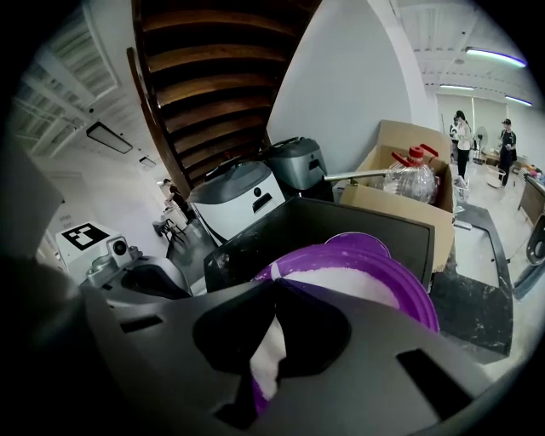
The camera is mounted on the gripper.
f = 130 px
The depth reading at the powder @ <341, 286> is 0.122 m.
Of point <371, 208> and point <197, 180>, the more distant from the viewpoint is point <197, 180>.
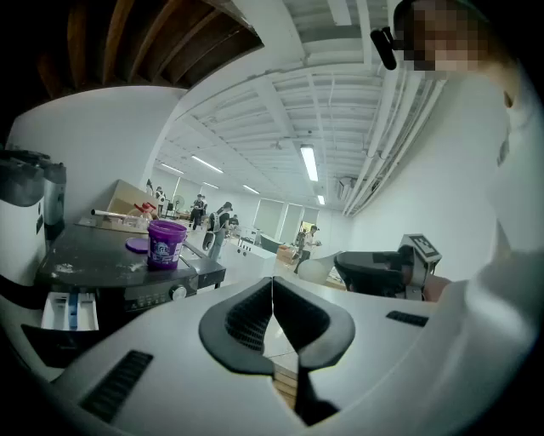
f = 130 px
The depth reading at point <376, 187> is 2.175 m.
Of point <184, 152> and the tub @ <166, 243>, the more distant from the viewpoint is point <184, 152>.
